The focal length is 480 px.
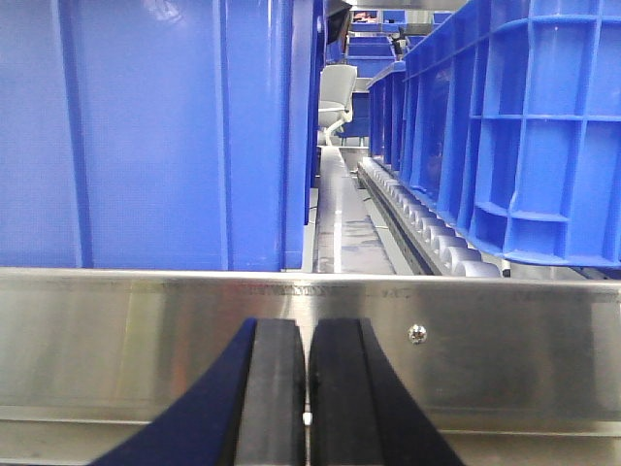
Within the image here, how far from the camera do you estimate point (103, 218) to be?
24.8cm

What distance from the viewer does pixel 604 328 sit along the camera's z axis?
0.219 m

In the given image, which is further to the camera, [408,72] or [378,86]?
[378,86]

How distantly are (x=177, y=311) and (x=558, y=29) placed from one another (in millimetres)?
235

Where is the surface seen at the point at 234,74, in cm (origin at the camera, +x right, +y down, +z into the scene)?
(-3.2, -6.7, 23.2)

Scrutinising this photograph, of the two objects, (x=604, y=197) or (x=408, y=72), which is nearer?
(x=604, y=197)

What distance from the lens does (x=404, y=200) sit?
1.882 feet

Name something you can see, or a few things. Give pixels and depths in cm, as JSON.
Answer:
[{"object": "blue bin", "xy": [146, 136], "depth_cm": 23.8}]

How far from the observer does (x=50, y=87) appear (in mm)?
232

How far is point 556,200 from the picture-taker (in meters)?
0.268

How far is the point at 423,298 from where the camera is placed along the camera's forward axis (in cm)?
22.3

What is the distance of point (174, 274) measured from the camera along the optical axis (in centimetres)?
22.6

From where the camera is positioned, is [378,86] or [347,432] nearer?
[347,432]

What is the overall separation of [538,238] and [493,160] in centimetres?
5.5

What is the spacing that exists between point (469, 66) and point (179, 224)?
22.6 centimetres

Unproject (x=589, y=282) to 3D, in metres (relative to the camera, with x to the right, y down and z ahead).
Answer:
(0.130, 0.032, 0.218)

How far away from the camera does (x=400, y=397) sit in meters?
0.082

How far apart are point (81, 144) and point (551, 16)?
0.238 metres
